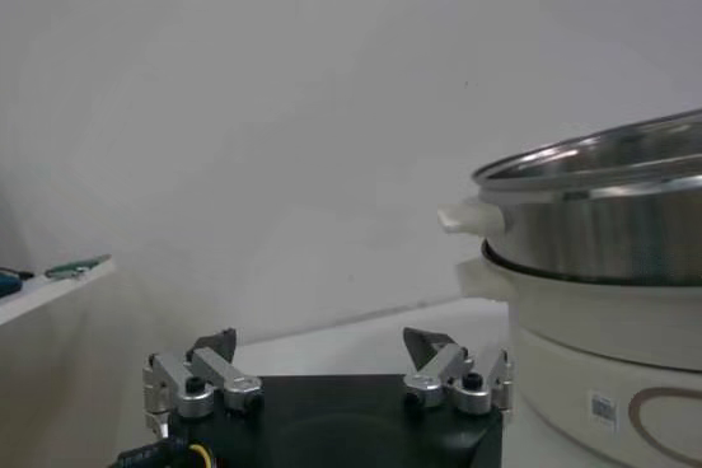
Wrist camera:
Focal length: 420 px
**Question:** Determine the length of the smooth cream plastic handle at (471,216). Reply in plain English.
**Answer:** My estimate is 5.2 centimeters.

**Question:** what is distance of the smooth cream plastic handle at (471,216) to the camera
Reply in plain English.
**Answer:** 34.4 centimeters, roughly.

